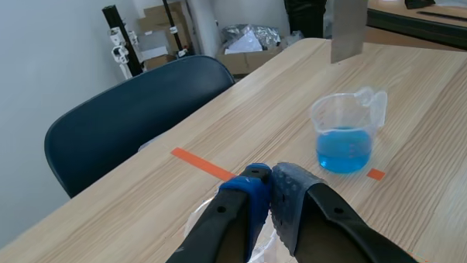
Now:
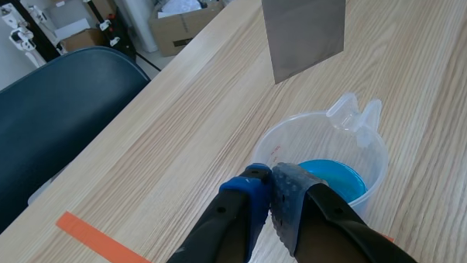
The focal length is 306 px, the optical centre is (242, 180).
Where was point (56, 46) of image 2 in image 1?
[140, 63]
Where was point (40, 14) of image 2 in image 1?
[135, 38]
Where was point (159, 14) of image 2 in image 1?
[226, 50]
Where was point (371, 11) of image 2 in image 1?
[397, 56]
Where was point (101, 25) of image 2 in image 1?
[179, 52]
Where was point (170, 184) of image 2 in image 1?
[248, 139]
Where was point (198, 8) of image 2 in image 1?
[260, 49]
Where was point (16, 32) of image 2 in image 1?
[117, 48]
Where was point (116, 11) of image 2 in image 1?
[190, 44]
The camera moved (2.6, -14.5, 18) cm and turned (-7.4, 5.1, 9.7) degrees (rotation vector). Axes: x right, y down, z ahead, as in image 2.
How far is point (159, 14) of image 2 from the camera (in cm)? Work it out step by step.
Match in image 1: (226, 50)
Lens distortion: small
With the camera's turn undone = (226, 50) rotated by (7.4, -5.1, -9.7) degrees = (170, 6)
Shift in x = 170 − 159 = 11 px
Pixels from centre = 170 − 242 = -72 px
Depth = (focal length × move right − pixels from centre × move ahead) ÷ shift = (306 × 2.6 − (-72) × 18) ÷ 11 = (795.6 − (-1296)) ÷ 11 = 2091.6 ÷ 11 = 190.1 cm
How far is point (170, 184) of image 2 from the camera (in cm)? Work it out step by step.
Match in image 1: (248, 139)
Lens distortion: small
With the camera's turn undone = (248, 139) rotated by (7.4, -5.1, -9.7) degrees = (210, 100)
Shift in y = 100 − 184 = -84 px
Pixels from centre = 100 − 180 = -80 px
Depth = (focal length × move down − pixels from centre × move ahead) ÷ shift = (306 × (-14.5) − (-80) × 18) ÷ (-84) = (-4437 − (-1440)) ÷ (-84) = -2997 ÷ (-84) = 35.7 cm
